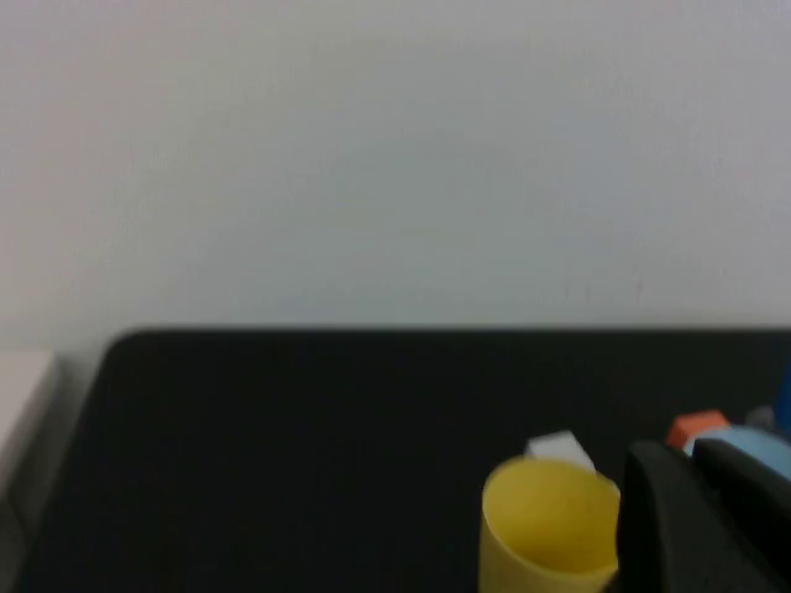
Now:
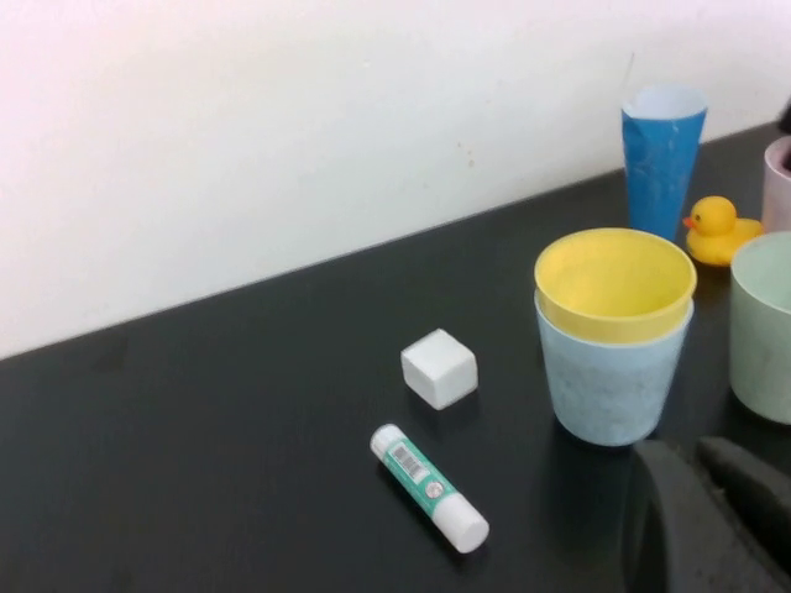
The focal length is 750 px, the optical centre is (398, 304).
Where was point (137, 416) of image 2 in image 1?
[288, 421]
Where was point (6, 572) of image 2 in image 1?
[154, 529]
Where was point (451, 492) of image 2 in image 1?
out of view
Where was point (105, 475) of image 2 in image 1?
[251, 467]
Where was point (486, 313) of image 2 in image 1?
[621, 428]
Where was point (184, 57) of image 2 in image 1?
[425, 125]
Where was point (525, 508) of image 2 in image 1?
out of view
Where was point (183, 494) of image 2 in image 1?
[313, 510]
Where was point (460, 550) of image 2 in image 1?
out of view
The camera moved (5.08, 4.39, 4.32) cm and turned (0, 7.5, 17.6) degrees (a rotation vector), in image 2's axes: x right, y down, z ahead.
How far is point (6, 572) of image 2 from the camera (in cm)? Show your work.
In image 1: (154, 529)
Lens distortion: small
Without the rotation = (154, 529) rotated by (0, -7.5, -17.6) degrees = (127, 621)
Shift in x = 127 - 6 = 121 px
Pixels from centre = 127 - 398 = -271 px
Depth = (focal length · move right - pixels from centre · move ahead) / shift = (750 · 5.08 - (-271) · 4.32) / 121 = (3810 - (-1170.72)) / 121 = 4980.72 / 121 = 41.2 cm
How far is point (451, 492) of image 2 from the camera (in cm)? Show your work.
In image 1: out of view, so can't triangulate
Depth by eye ≈ 40.5 cm
